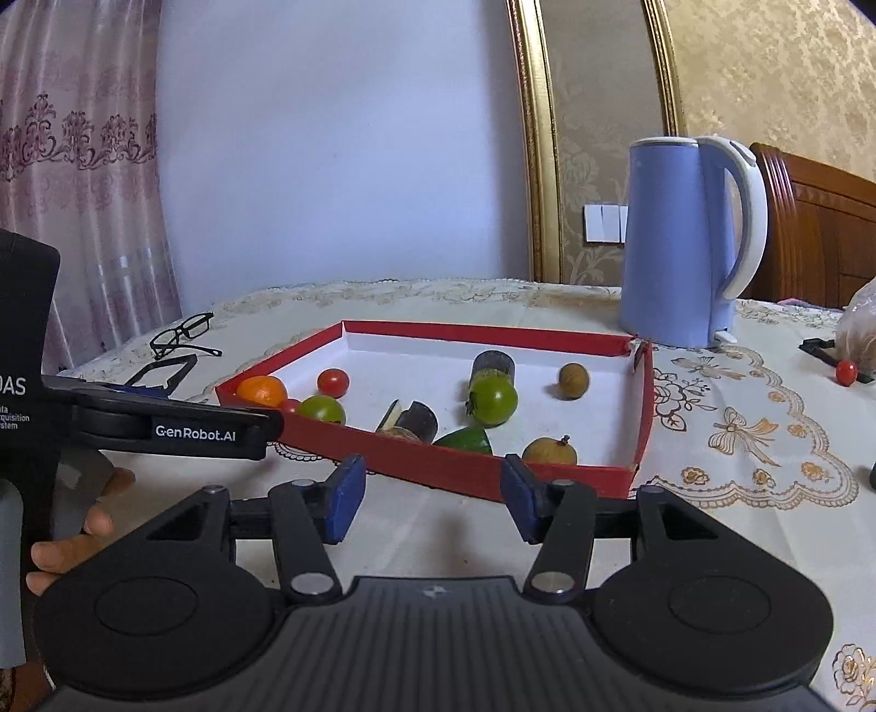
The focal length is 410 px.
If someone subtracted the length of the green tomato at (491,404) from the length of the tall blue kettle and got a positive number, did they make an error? No
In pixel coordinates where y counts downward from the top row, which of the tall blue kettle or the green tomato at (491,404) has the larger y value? The green tomato
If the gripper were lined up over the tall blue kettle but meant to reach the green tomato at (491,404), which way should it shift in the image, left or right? Left
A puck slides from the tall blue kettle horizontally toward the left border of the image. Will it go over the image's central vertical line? Yes
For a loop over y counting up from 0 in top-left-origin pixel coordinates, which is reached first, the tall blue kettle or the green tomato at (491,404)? The tall blue kettle
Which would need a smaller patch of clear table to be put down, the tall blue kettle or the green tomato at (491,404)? The green tomato
